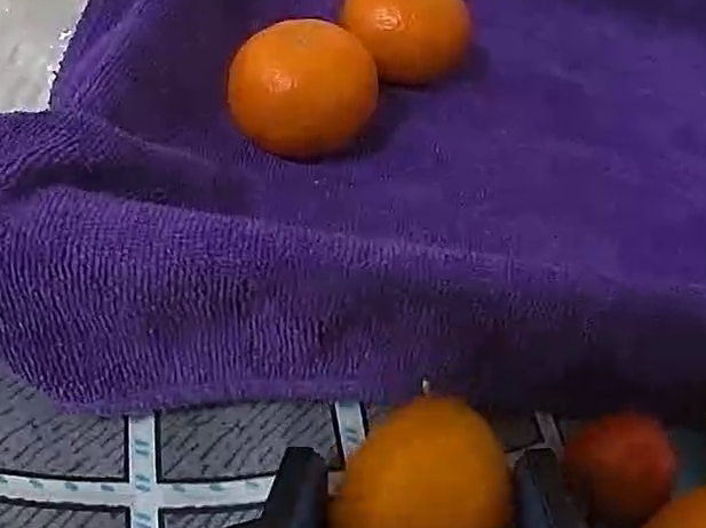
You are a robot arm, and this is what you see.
If this photo were cropped to just its right half, would most of the purple towel at (624, 210) survive the crop?
yes

Would turning the camera right swing it toward or away from the purple towel at (624, 210)?
toward

